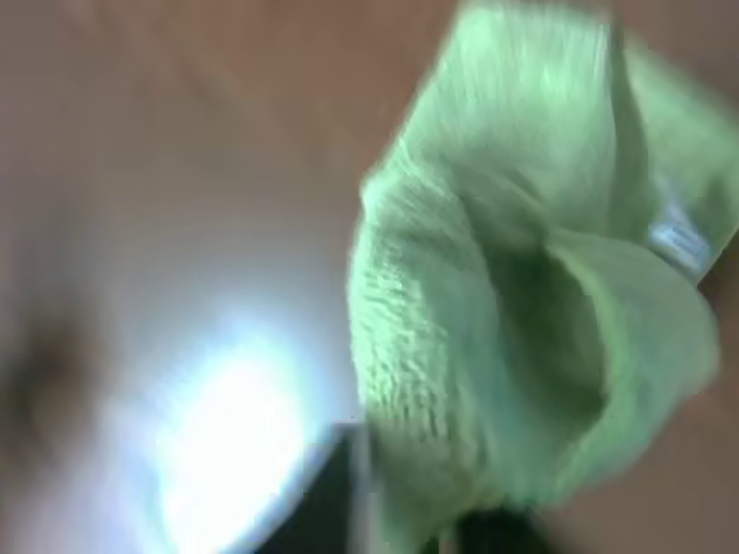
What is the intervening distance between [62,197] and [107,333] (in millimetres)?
91

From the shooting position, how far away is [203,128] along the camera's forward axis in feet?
1.004

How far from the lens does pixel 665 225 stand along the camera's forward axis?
0.250 metres

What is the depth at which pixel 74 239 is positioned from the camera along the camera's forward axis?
32.2 cm

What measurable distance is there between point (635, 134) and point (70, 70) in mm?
342

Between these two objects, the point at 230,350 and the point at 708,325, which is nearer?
the point at 708,325

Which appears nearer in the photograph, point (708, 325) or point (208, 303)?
point (708, 325)

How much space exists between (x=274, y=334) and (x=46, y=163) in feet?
0.613

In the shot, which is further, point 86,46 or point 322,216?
point 86,46

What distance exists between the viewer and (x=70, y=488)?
319 millimetres

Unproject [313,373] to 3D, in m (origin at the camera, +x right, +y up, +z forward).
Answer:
(-0.032, -0.055, 0.288)

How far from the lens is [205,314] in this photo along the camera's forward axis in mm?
303

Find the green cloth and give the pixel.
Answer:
(525,339)

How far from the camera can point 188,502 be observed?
0.991 ft

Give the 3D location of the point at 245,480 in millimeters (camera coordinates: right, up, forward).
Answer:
(-72, -119, 295)

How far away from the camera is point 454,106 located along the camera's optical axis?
0.273m

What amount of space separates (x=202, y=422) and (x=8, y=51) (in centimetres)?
27.2

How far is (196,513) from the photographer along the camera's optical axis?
301mm
